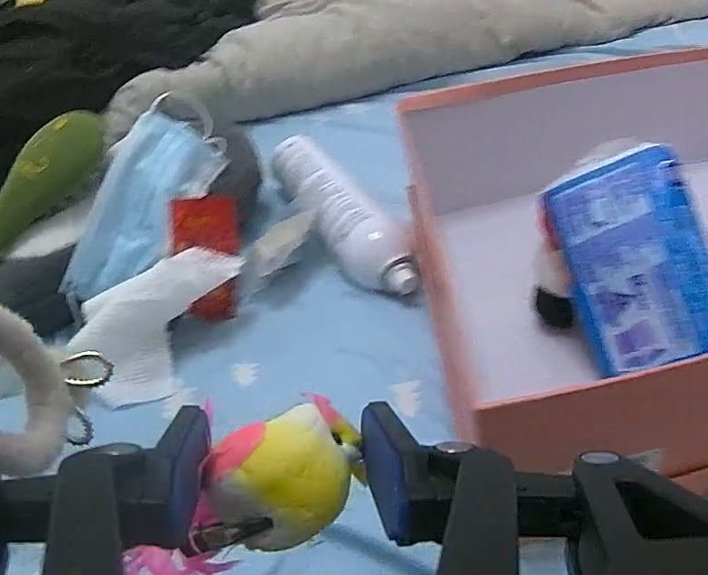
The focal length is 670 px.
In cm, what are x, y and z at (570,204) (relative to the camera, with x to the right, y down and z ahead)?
(13.9, -5.2, 41.2)

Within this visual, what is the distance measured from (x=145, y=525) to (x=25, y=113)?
0.770m

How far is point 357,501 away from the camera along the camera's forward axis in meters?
0.390

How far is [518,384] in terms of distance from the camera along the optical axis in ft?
1.437

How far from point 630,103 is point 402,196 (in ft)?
0.769

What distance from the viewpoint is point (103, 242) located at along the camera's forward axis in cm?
55.1

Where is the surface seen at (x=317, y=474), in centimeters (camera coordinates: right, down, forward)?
(-0.6, 3.5, 12.0)

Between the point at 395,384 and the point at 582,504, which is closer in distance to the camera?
the point at 582,504

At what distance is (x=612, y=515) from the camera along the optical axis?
0.077m

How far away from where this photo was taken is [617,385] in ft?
0.901

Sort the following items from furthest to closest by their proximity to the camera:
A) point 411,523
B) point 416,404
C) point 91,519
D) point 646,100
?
point 646,100, point 416,404, point 411,523, point 91,519

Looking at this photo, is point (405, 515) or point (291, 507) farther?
point (291, 507)

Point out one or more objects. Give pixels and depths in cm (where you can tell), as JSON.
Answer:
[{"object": "blue packet", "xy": [645, 254], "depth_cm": 37.4}, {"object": "fuzzy cream ring", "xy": [17, 389]}, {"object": "small plush bird", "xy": [293, 470], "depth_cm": 11.9}]

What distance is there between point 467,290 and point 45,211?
1.212ft

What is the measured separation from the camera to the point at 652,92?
54.5cm

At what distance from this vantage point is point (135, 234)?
1.828 feet

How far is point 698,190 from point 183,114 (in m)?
0.485

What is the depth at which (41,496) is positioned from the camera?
83 millimetres
